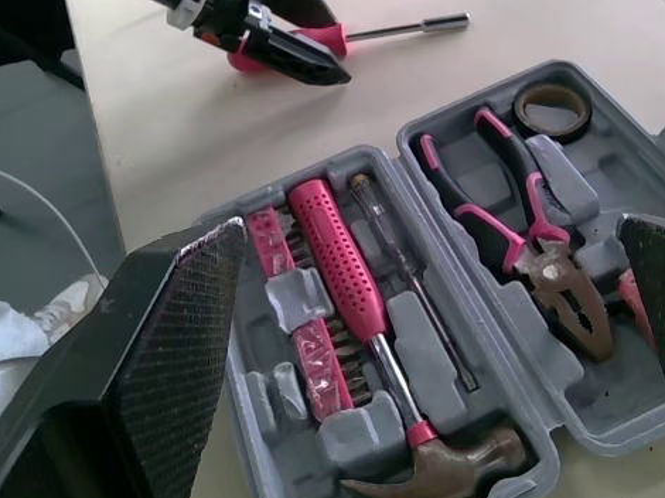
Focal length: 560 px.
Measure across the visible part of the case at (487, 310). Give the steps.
True span ≈ 19.2 cm
Edges: (406, 126), (558, 472)
Apparent span = √((558 − 406)² + (472 − 126)²) = 378 px
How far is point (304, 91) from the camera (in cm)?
38.8
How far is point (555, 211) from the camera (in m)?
0.277
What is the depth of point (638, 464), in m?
0.223
